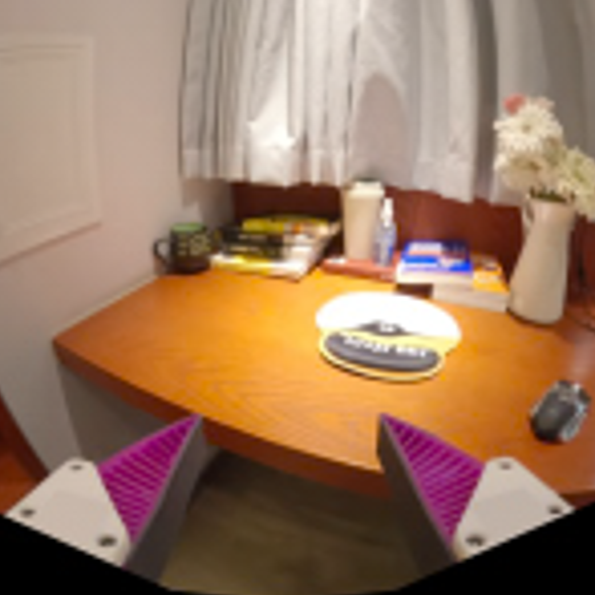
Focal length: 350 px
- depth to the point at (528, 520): 6.2 cm
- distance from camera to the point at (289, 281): 66.2 cm
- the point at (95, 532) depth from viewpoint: 6.2 cm
